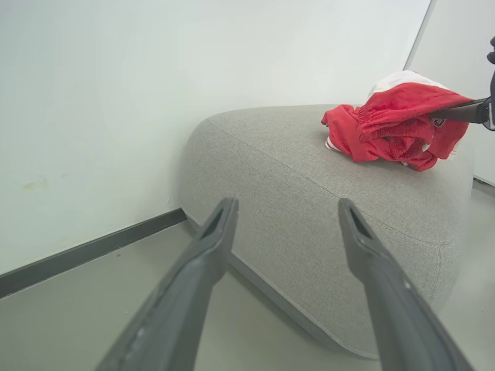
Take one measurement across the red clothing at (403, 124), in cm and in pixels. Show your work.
True size: about 23.1 cm
Endpoints: (325, 113), (464, 133)
Size in pixels = sqrt((464 - 325)^2 + (133 - 113)^2) = 140 px
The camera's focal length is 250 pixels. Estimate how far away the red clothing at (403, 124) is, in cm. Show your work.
Depth = focal length * true size / size in pixels = 250 * 23.1 / 140 = 41.2 cm
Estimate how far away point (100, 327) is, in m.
0.44
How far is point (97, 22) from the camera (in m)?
0.36
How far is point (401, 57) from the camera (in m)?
1.43
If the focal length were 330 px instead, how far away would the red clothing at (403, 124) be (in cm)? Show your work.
Depth = focal length * true size / size in pixels = 330 * 23.1 / 140 = 54.5 cm
